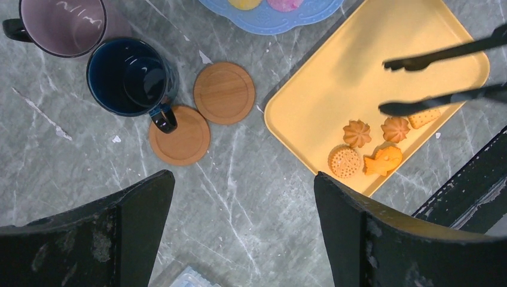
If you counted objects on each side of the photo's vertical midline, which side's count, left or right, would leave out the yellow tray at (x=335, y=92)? Left.
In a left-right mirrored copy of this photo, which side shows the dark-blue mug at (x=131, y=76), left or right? Right.
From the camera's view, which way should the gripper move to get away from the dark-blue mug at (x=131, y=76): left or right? Right.
